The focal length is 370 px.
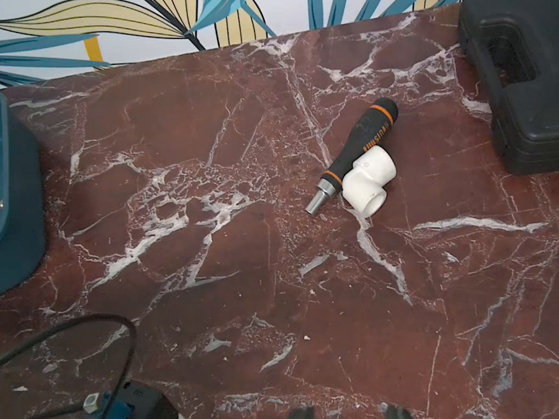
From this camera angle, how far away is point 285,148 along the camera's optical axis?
1.477 feet

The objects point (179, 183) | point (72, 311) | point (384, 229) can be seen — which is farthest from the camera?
point (179, 183)

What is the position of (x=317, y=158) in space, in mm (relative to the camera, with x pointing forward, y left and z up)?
(432, -47, 55)

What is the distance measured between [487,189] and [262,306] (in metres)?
0.257

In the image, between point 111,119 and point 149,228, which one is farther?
point 111,119

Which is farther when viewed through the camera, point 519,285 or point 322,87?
point 322,87

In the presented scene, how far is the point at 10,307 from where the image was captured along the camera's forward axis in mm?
436

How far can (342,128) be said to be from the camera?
445 millimetres

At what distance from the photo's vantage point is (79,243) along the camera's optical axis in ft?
1.493

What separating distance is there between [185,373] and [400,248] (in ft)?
0.743

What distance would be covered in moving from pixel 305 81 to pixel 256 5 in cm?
13.8

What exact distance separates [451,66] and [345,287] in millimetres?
308

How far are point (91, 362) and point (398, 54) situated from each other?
1.569ft

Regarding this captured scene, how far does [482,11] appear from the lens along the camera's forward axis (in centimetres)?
39.4

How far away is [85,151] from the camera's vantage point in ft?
1.722

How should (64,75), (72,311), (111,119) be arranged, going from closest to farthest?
(72,311) → (111,119) → (64,75)

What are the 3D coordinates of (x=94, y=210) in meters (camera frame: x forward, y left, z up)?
(0.472, 0.205, -0.002)

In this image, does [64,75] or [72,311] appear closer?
[72,311]

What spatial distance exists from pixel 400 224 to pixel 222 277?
18.8 cm

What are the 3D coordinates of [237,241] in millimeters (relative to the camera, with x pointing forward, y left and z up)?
(405, 40, -31)

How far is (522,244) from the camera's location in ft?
1.059

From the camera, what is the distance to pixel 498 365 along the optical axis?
283mm

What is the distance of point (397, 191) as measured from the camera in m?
0.385
